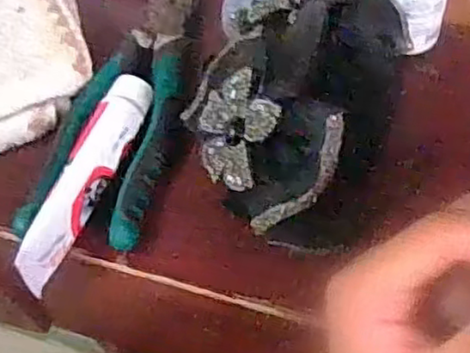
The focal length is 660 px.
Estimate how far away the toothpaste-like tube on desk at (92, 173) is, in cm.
32.9
